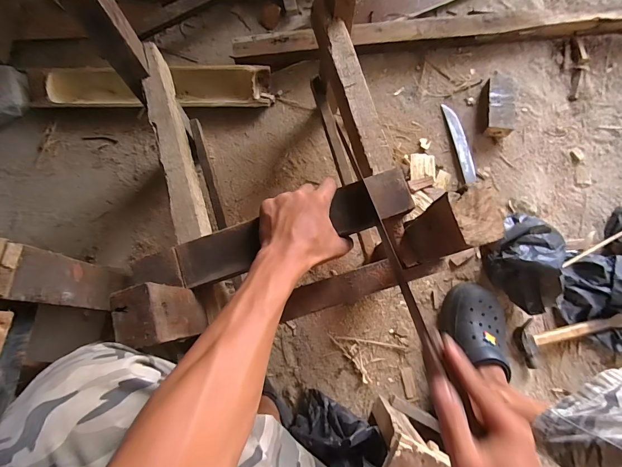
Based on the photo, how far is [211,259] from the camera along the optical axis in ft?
1.366

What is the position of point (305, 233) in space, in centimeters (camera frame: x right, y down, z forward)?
(-0.7, 0.0, 37.5)

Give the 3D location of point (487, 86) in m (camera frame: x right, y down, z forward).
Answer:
(0.407, -0.337, 0.762)

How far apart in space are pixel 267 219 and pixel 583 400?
0.516 metres

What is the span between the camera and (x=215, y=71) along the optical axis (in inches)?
30.63

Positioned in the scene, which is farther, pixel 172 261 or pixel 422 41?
pixel 422 41

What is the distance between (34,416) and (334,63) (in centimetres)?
51.4

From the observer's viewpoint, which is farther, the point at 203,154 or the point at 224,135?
the point at 224,135

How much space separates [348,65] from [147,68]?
312 millimetres

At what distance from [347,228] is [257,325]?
217mm

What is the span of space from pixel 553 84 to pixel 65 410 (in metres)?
1.089

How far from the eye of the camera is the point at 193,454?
0.654 ft

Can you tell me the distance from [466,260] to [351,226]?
14.88 inches

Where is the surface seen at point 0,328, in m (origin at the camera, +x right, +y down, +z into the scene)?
(-0.329, 0.101, 0.351)

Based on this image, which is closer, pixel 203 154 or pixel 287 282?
pixel 287 282

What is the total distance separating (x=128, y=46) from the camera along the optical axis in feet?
1.488

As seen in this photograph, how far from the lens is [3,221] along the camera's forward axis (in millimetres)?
814

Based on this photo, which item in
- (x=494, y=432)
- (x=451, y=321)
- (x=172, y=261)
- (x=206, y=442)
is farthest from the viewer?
(x=451, y=321)

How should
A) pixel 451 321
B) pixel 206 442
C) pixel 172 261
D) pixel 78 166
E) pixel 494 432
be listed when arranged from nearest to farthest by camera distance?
pixel 206 442, pixel 494 432, pixel 172 261, pixel 451 321, pixel 78 166

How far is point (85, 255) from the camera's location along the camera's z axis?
2.462ft

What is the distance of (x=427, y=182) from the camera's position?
0.739 meters

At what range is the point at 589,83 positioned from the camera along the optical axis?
0.823m

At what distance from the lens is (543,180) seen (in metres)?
0.768
